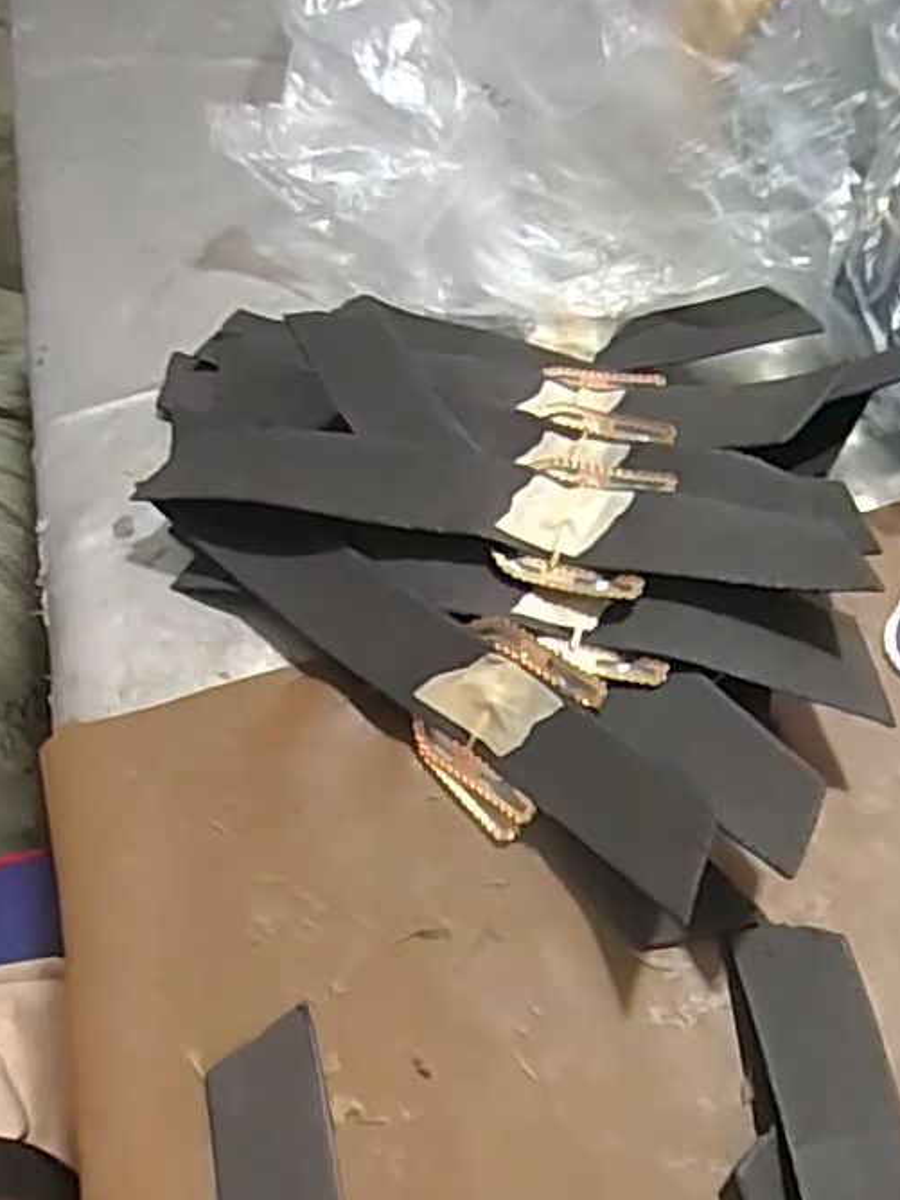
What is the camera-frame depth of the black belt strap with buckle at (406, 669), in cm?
29.7
